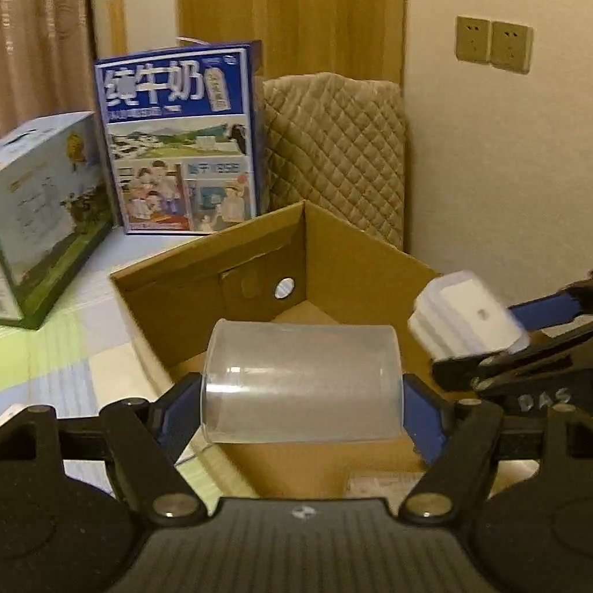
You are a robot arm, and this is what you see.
**What depth does the camera see the cardboard box at 19,216 at? Give it in millimeters. Just the number.**
426

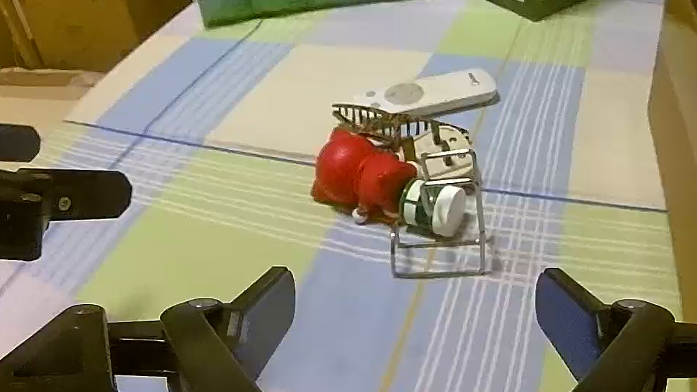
**What depth does the camera see the red figurine at? Give it in millimeters. Just the number.**
334

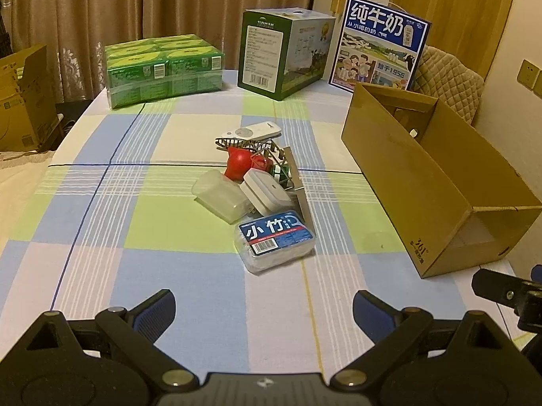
**What depth does the camera see the blue label at 273,232 at? Give it in millimeters. Just the number.**
339

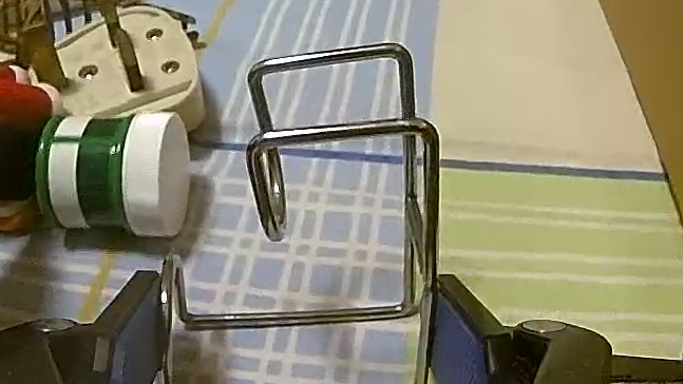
**What depth does the camera see the green-and-white roll at? Give it in millimeters. Just the number.**
181

